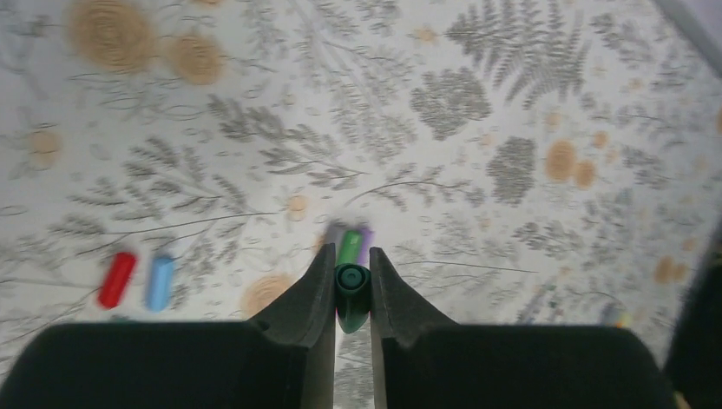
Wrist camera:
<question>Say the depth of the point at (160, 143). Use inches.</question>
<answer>8.3 inches.</answer>
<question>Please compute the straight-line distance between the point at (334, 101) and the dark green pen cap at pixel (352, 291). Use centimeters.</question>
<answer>16.3 centimeters.</answer>
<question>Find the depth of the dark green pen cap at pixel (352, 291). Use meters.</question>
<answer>0.118 meters.</answer>
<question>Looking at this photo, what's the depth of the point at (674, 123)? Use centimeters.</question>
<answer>41.7 centimeters.</answer>
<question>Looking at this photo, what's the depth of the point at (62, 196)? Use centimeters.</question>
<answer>19.7 centimeters.</answer>
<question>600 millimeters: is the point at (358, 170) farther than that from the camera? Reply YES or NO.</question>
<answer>NO.</answer>
